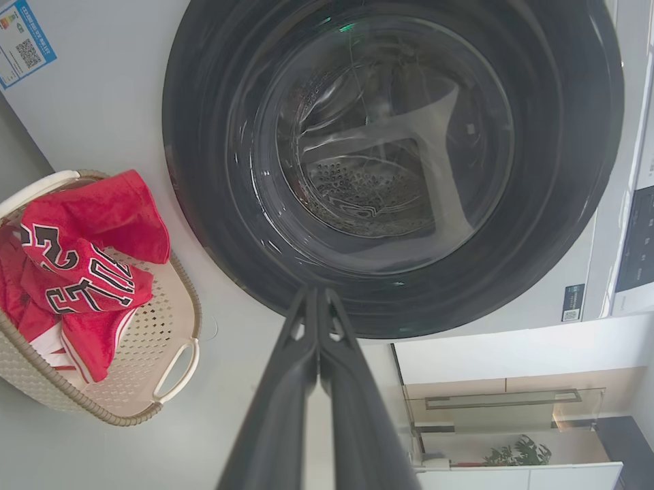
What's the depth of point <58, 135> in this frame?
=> Approx. 32.3 cm
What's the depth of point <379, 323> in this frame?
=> Approx. 39.2 cm
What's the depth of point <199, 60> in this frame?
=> Approx. 28.6 cm
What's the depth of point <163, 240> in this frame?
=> Approx. 35.5 cm
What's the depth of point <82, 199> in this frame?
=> Approx. 30.7 cm
